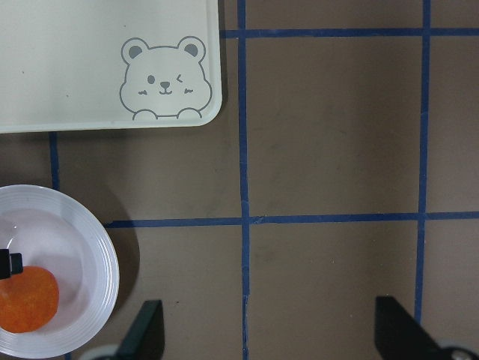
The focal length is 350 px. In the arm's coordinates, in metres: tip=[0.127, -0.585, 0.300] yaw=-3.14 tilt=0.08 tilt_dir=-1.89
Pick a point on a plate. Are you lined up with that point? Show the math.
Plate: at (58, 236)
Spot straight below the gripper: (245, 214)
Error right in the image ≈ -0.243 m
Error up in the image ≈ -0.022 m
Image right, in the arm's axes = (cos(yaw), sin(yaw)) = (cos(-3.14), sin(-3.14)) = (-1.000, -0.002)
Image up, in the arm's axes = (-sin(yaw), cos(yaw)) = (0.002, -1.000)
Move = error right × image right + error up × image up = -0.243 × (-1.000, -0.002) + (-0.022) × (0.002, -1.000) = (0.243, 0.022) m
Target = tip + move = (0.127, -0.585) + (0.243, 0.022) = (0.370, -0.563) m
Distance to move = √(0.243² + 0.022²) = 0.244 m
Lined up (within 0.02 m)? 0.244 ≥ 0.02, so no
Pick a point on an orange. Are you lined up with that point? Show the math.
Orange: at (28, 294)
Spot straight below the gripper: (245, 214)
Error right in the image ≈ -0.258 m
Error up in the image ≈ -0.082 m
Image right, in the arm's axes = (cos(yaw), sin(yaw)) = (cos(-3.14), sin(-3.14)) = (-1.000, -0.002)
Image up, in the arm's axes = (-sin(yaw), cos(yaw)) = (0.002, -1.000)
Move = error right × image right + error up × image up = -0.258 × (-1.000, -0.002) + (-0.082) × (0.002, -1.000) = (0.258, 0.083) m
Target = tip + move = (0.127, -0.585) + (0.258, 0.083) = (0.385, -0.502) m
Distance to move = √(0.258² + 0.083²) = 0.271 m
Lined up (within 0.02 m)? 0.271 ≥ 0.02, so no
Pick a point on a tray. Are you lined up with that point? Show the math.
Tray: at (88, 64)
Spot straight below the gripper: (245, 214)
Error right in the image ≈ -0.195 m
Error up in the image ≈ 0.196 m
Image right, in the arm's axes = (cos(yaw), sin(yaw)) = (cos(-3.14), sin(-3.14)) = (-1.000, -0.002)
Image up, in the arm's axes = (-sin(yaw), cos(yaw)) = (0.002, -1.000)
Move = error right × image right + error up × image up = -0.195 × (-1.000, -0.002) + 0.196 × (0.002, -1.000) = (0.195, -0.196) m
Target = tip + move = (0.127, -0.585) + (0.195, -0.196) = (0.322, -0.781) m
Distance to move = √(0.195² + (-0.196)²) = 0.276 m
Lined up (within 0.02 m)? 0.276 ≥ 0.02, so no
